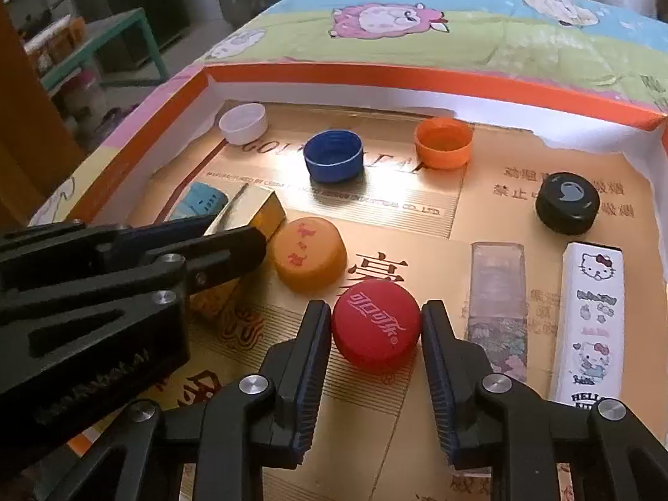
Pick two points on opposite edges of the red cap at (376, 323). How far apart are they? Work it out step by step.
True size ≈ 3.2 cm
Edge pixels: (376, 278), (376, 374)
Size in pixels = 374 - 278 = 96 px
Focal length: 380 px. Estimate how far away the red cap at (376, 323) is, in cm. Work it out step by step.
Depth = focal length × true size / size in pixels = 380 × 3.2 / 96 = 12.7 cm
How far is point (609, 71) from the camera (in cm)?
25.5
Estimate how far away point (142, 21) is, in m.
1.14
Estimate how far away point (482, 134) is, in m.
0.20
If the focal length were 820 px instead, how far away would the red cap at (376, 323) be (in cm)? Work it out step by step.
Depth = focal length × true size / size in pixels = 820 × 3.2 / 96 = 27.3 cm
